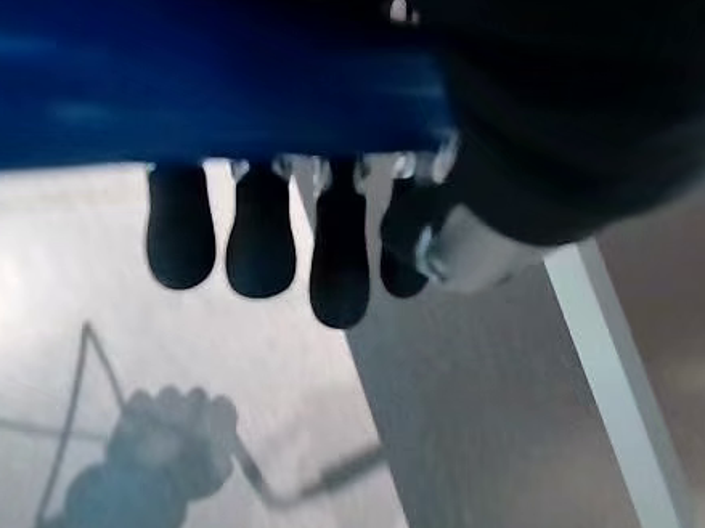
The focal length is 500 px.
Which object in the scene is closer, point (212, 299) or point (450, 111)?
point (450, 111)

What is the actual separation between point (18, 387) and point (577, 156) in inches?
15.47

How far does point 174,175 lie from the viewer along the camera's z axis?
4.48 inches

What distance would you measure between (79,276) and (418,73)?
371 mm

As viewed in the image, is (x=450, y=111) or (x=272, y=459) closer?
(x=450, y=111)

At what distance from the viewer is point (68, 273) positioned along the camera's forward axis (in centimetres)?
38.3

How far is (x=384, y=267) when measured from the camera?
0.467ft

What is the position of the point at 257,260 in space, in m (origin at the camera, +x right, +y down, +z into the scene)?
(-0.023, -0.001, 0.124)

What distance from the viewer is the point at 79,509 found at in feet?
1.098

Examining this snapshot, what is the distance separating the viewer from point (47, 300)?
369 mm

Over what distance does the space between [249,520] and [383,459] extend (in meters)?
0.139

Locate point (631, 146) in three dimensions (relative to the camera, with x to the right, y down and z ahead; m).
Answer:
(0.034, -0.014, 0.067)

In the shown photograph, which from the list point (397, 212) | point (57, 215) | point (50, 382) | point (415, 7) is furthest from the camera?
point (57, 215)

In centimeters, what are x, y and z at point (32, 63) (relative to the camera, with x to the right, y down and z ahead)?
(-4.5, -2.8, 7.3)

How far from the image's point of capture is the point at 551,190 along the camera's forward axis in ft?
0.251

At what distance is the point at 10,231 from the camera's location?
0.372 meters

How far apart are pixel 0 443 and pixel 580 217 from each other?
39.0 cm

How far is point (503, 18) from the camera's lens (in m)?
0.060

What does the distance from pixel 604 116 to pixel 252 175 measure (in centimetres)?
8.2

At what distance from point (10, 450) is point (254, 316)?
20.9 cm

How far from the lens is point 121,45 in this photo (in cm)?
7.3

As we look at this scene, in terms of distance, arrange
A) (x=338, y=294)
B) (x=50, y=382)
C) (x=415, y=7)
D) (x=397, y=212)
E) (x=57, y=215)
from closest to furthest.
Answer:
(x=415, y=7) < (x=397, y=212) < (x=338, y=294) < (x=50, y=382) < (x=57, y=215)
